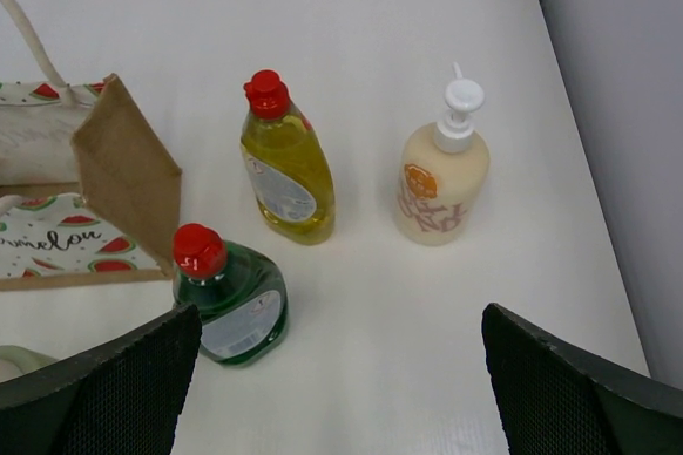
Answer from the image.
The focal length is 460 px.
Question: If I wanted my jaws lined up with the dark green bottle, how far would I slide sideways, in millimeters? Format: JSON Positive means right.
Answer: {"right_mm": -73}

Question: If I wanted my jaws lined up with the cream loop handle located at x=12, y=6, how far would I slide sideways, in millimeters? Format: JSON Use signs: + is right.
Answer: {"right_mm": -247}

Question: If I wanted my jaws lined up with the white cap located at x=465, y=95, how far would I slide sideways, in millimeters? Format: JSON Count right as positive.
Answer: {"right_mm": 88}

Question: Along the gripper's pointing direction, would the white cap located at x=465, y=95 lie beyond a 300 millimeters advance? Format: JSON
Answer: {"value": false}

